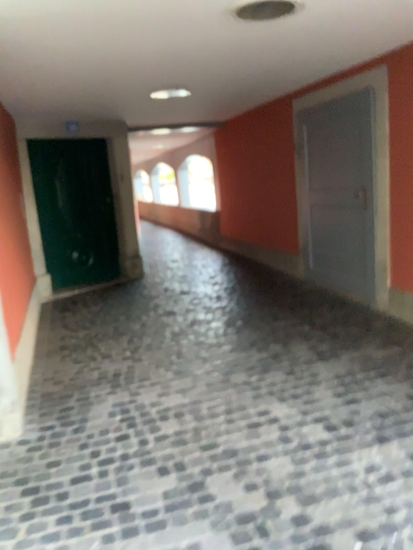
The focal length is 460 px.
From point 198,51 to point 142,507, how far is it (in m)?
2.65

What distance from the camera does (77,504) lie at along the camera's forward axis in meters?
1.99

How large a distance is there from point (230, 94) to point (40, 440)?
3550mm

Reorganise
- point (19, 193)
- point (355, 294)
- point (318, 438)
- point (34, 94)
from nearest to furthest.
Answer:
point (318, 438)
point (34, 94)
point (19, 193)
point (355, 294)

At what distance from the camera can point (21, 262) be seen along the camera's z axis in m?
3.73

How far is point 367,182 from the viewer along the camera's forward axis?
4066 mm

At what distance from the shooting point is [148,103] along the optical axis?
4.61 meters

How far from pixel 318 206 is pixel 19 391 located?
3391 millimetres

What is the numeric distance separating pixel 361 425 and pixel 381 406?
255 millimetres

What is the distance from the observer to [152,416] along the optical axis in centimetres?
267

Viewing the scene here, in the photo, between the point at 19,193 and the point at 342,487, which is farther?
the point at 19,193

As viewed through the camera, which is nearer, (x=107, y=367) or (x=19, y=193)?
(x=107, y=367)

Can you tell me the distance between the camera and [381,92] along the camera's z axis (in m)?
3.74

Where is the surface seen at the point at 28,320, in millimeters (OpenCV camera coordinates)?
(-1441, 416, 3756)

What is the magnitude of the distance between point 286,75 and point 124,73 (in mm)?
1368

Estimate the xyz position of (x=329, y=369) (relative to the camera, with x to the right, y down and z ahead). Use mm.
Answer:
(843, 687, 3156)

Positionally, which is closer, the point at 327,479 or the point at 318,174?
the point at 327,479

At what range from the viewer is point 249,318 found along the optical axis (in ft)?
14.3

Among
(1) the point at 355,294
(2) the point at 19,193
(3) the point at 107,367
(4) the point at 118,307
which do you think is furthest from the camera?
(4) the point at 118,307

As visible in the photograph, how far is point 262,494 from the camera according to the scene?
6.56 feet

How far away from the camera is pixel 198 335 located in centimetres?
398

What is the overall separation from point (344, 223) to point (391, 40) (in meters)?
1.76

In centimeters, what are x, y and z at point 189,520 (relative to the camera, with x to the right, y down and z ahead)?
(-7, 102, 187)
